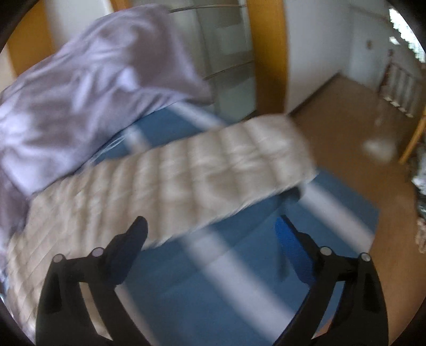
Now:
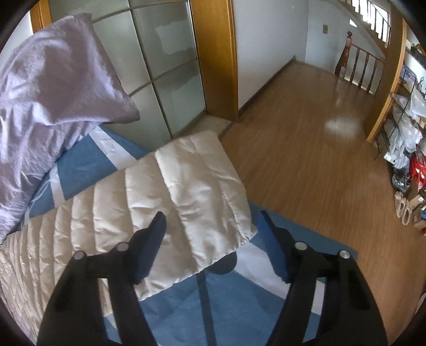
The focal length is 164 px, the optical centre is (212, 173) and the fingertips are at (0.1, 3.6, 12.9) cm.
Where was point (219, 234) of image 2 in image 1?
[300, 164]
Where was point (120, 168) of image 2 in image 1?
[210, 130]
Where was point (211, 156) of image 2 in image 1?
[289, 128]
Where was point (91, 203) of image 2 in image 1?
[189, 148]
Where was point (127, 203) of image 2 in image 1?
[226, 149]
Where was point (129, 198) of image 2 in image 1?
[229, 146]
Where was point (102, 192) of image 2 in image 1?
[202, 141]
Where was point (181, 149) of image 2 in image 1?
[267, 121]
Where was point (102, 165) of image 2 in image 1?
[189, 128]
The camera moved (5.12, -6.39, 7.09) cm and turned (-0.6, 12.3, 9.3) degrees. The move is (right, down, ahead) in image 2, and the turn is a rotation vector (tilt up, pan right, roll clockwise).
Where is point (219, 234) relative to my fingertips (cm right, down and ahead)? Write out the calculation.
Match in image 1: (300, 164)
Lens distortion: too large to triangulate
Depth by eye ≈ 11.0 cm
Right of the camera ≈ 0.5 cm
Down from the camera ≈ 4.3 cm
Offset = (right, down, depth) - fingertips = (0.5, 4.3, 11.0) - (0.1, 3.6, 12.9) = (0.4, 0.7, -1.9) cm
Is that point where the fingertips would close? yes
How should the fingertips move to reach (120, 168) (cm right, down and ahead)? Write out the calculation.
Match in image 1: (210, 130)
Lens distortion: too large to triangulate
Depth by eye ≈ 18.1 cm
Right of the camera ≈ -11.5 cm
Down from the camera ≈ -0.6 cm
Offset = (right, down, depth) - fingertips = (-11.5, -0.6, 18.1) - (0.1, 3.6, 12.9) = (-11.6, -4.2, 5.2) cm
Is that point where the fingertips would close? no
